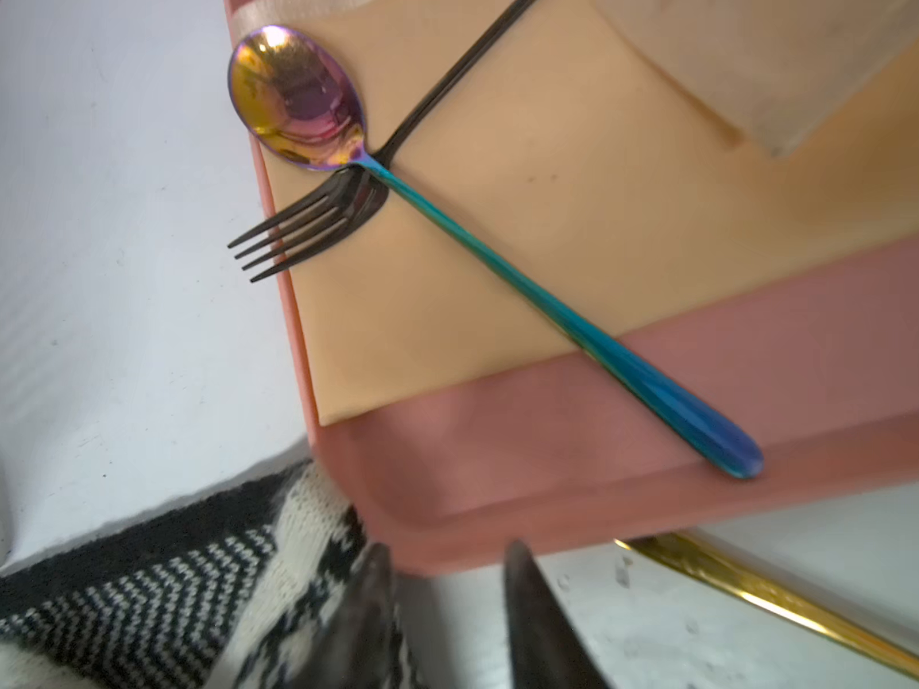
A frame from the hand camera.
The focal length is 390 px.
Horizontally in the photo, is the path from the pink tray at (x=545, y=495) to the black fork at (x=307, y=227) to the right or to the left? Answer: left
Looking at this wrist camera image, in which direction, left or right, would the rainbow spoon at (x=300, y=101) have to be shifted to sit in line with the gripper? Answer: right
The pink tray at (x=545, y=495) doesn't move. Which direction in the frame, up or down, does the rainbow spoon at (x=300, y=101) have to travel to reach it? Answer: down
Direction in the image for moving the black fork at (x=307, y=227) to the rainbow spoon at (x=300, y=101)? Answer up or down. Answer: up
